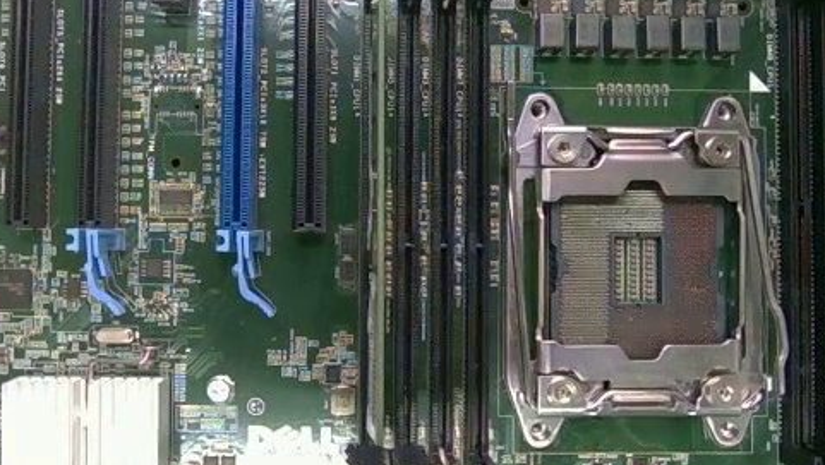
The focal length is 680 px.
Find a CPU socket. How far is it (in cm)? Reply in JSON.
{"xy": [642, 311], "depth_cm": 19.7}
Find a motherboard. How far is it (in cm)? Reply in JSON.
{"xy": [463, 127], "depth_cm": 19.9}
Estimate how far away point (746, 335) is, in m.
0.196
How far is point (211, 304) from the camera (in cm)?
19.8
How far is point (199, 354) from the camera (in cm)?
19.7
